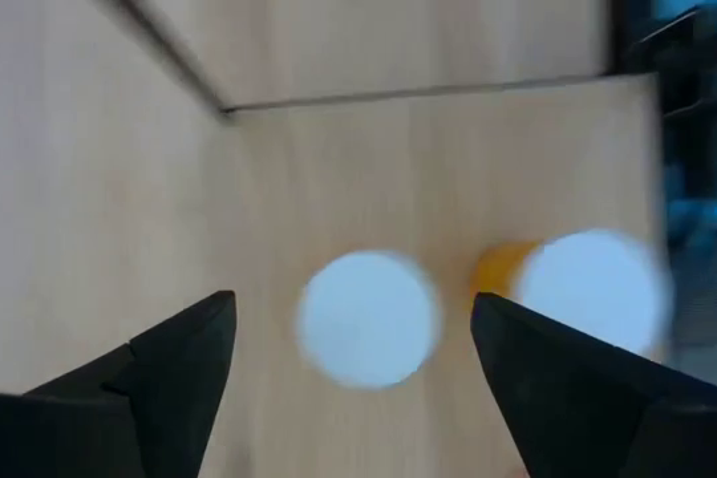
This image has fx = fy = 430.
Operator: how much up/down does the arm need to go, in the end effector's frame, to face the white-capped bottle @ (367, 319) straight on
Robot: Down 0.7in.
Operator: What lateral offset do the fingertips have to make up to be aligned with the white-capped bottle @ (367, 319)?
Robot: Right 0.3in.
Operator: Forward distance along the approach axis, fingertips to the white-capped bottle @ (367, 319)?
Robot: 1.1in.
